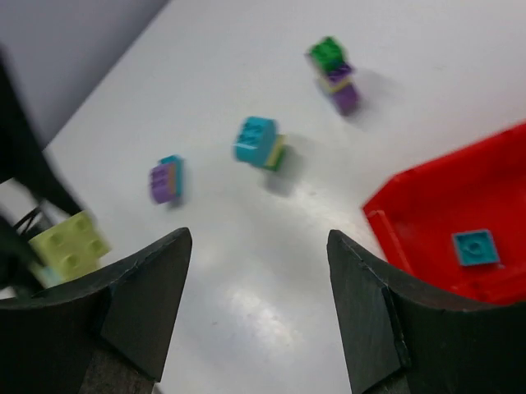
To line the gripper up with the purple brick located at 346,98, it needs to move 10.2 cm to the right.
The forward offset of the small teal brick located at 255,143 from the gripper's fingertips along the approach axis is 21.4 cm.
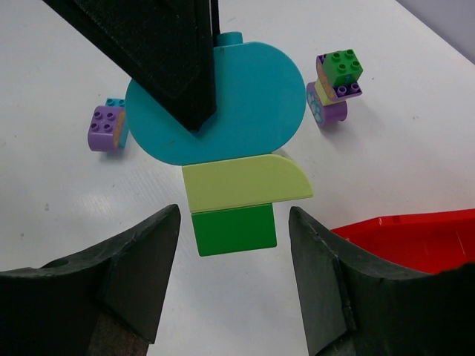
To line the gripper up with the green lego located at 342,67, it needs to move 11.1 cm to the right.
The forward offset of the green lego located at 342,67 from the gripper's fingertips along the approach axis is 21.2 cm.
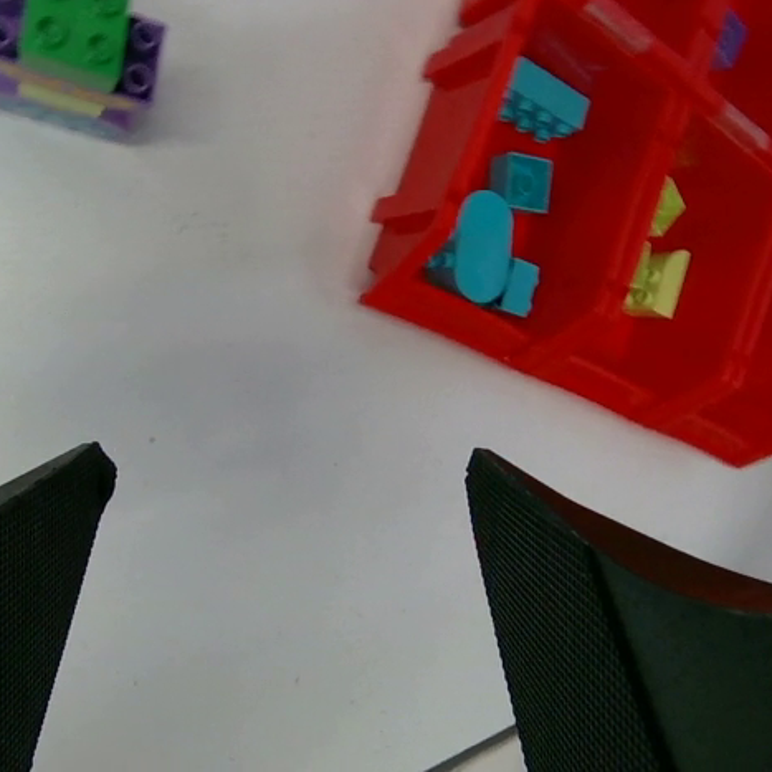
To line the gripper up with the green studded plastic brick, it needs to move 7.5 cm to the left.
The forward offset of the green studded plastic brick from the gripper's fingertips along the approach axis is 14.5 cm.
